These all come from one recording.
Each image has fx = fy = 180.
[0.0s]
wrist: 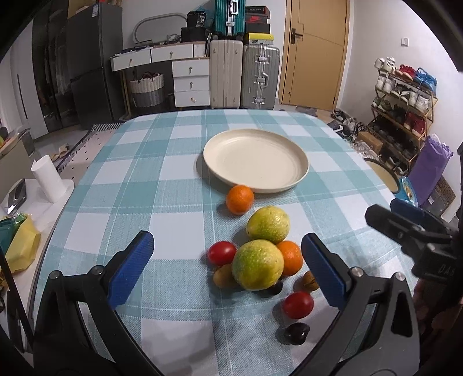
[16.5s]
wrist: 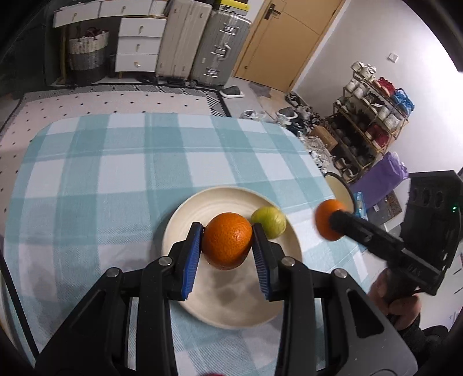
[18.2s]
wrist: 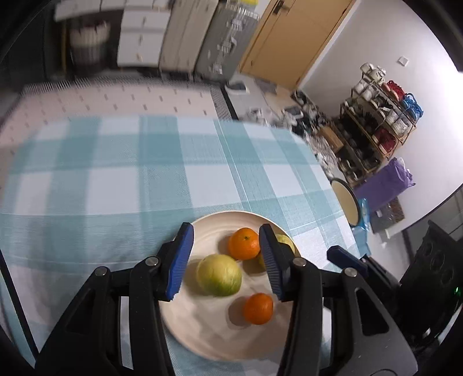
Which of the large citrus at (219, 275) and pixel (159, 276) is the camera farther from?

large citrus at (219, 275)

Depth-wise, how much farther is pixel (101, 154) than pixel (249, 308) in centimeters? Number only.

7.3

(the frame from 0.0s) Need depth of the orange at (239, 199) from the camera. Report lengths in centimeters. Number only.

26.8

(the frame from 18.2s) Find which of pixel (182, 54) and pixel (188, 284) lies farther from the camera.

pixel (182, 54)

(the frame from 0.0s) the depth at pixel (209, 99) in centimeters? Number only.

190.0

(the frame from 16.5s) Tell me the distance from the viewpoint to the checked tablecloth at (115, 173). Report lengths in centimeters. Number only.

27.7

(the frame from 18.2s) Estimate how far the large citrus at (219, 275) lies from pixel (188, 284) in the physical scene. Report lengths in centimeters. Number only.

6.0

